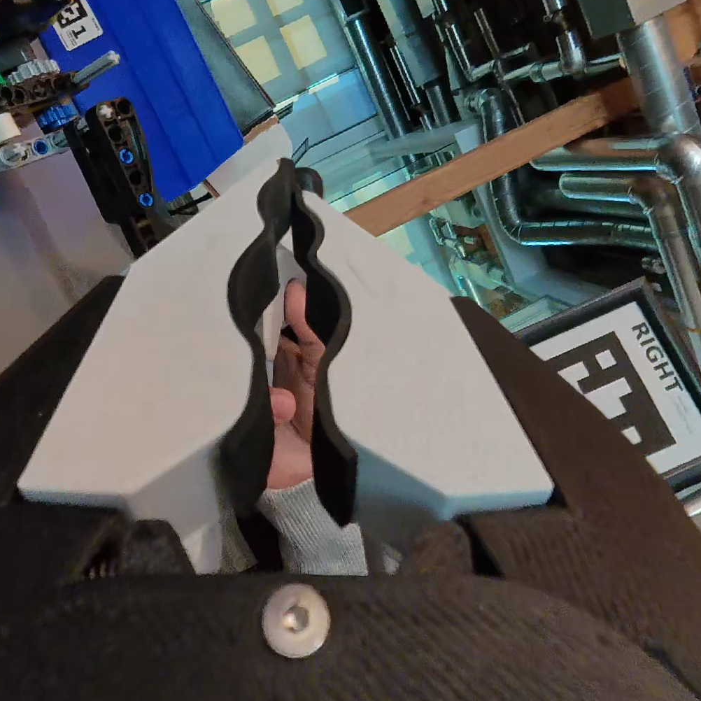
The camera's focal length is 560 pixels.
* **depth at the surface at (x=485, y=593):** 0.06 m
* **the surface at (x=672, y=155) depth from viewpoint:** 2.40 m
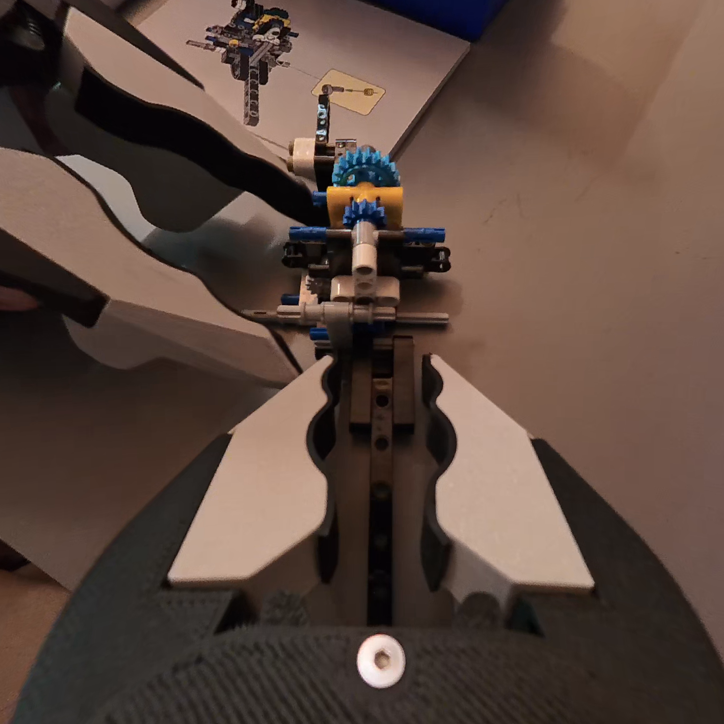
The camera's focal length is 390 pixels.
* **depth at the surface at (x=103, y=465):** 0.15 m
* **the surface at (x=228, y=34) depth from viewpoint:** 0.24 m
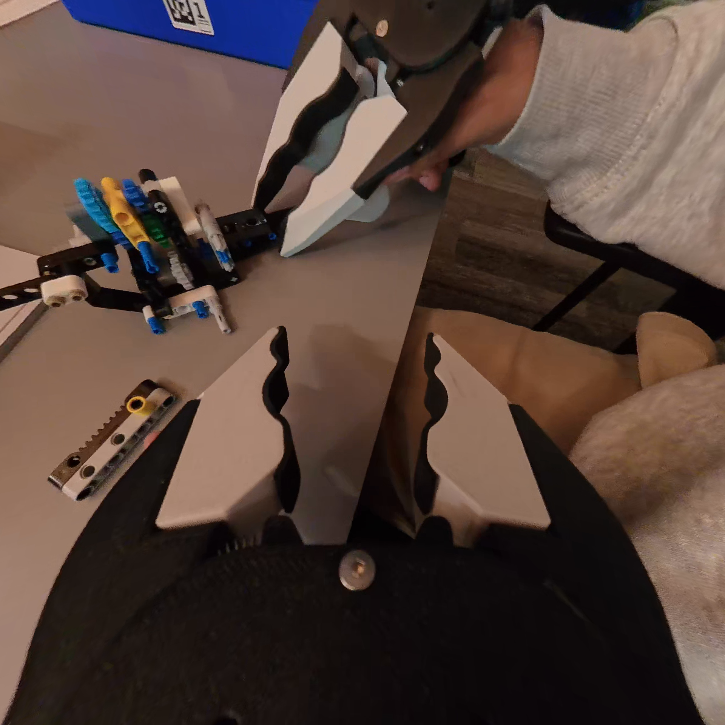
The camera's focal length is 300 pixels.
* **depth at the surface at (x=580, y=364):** 0.22 m
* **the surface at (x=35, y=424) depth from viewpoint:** 0.14 m
